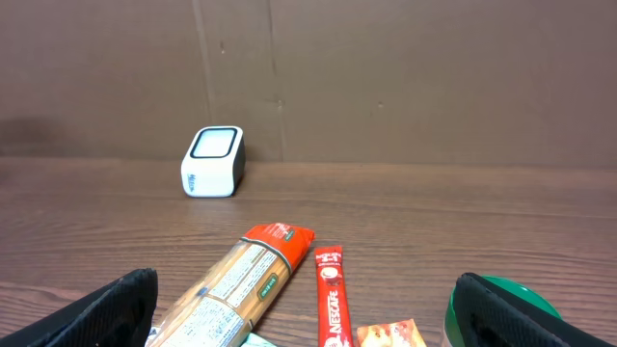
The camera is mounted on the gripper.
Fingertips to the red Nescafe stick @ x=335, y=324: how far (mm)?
215

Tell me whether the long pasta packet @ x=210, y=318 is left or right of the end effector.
left

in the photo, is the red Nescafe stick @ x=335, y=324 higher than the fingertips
no

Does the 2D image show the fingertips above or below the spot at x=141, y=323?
above

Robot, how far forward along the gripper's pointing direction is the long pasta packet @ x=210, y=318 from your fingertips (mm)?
115

